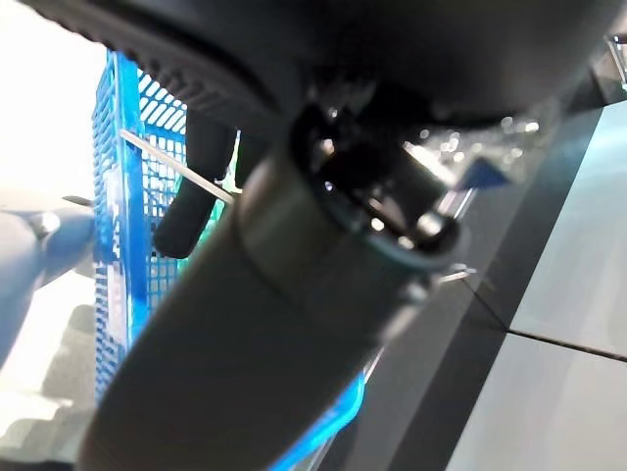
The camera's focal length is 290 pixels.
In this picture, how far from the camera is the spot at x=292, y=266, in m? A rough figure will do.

0.05 metres

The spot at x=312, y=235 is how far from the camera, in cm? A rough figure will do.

5 centimetres

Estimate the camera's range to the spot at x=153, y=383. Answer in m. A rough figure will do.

0.05 metres

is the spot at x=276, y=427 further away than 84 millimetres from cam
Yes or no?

no

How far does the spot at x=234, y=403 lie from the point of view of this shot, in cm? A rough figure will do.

5 centimetres

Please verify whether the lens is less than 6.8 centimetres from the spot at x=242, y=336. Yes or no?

yes

